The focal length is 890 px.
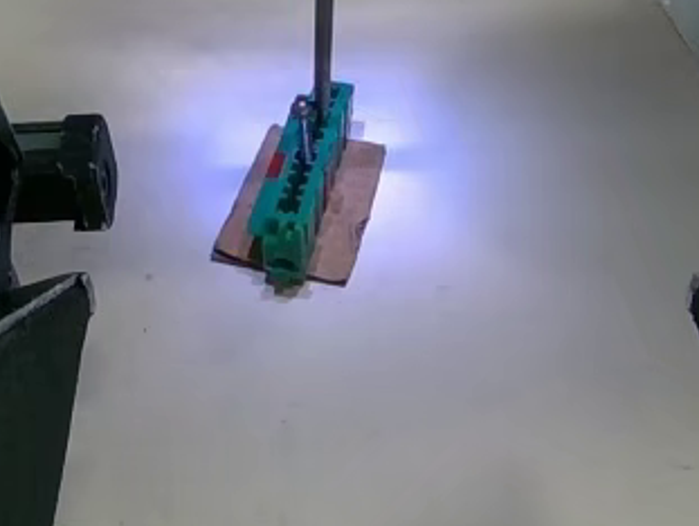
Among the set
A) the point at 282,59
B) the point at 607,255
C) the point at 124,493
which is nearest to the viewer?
the point at 124,493

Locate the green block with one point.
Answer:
[304,178]

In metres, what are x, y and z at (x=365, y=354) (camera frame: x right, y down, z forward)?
(0.003, 0.016, 0.159)

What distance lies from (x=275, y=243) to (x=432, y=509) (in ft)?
0.179

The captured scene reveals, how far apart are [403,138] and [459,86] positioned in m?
0.023

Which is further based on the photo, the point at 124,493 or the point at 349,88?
the point at 349,88

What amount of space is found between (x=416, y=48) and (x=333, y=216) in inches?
2.46

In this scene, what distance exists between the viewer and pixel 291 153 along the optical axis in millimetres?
176

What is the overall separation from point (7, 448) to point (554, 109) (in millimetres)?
157

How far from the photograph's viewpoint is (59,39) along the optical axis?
21.9 cm

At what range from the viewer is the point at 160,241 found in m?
0.176

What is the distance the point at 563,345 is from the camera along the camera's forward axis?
0.525ft

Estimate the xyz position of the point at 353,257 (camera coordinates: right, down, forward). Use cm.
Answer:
(0.1, -0.1, 17.2)

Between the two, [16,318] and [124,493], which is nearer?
[16,318]

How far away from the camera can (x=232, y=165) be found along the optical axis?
0.190m

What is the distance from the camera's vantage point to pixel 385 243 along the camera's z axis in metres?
0.176

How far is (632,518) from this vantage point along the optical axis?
139 millimetres

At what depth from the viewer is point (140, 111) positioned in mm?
202
